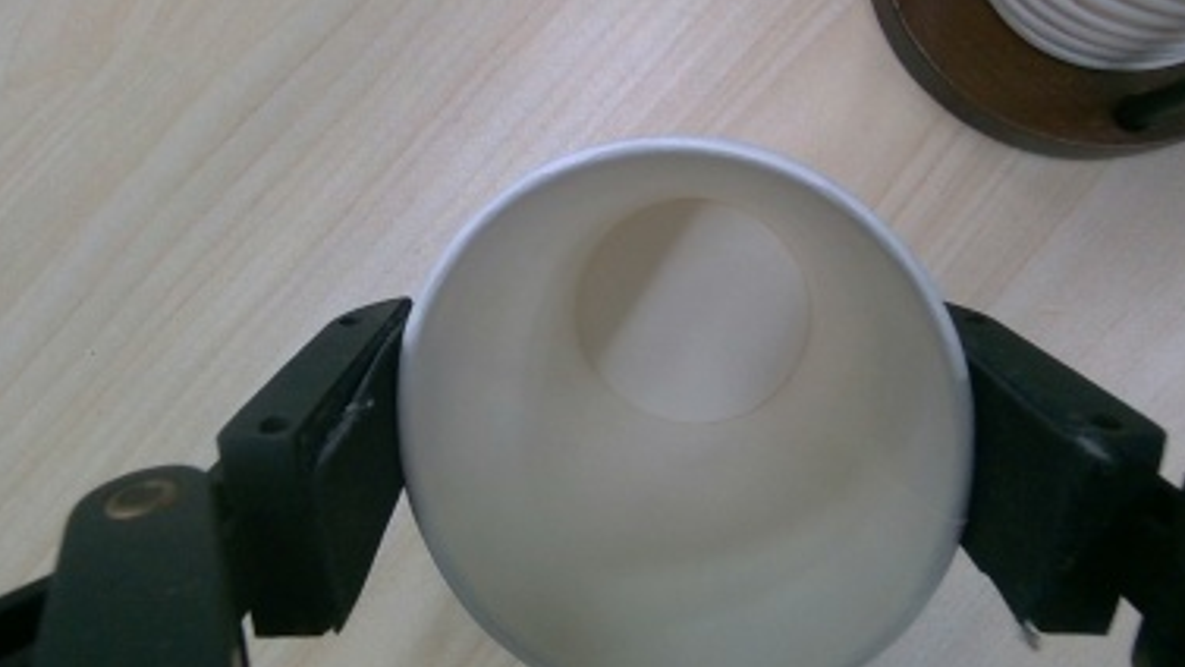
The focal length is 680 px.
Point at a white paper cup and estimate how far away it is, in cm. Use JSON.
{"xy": [686, 404], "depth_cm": 11.8}
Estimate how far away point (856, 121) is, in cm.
17.0
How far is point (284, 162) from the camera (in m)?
0.177
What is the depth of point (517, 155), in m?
0.174
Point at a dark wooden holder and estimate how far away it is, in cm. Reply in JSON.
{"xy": [1057, 108], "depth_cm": 15.8}
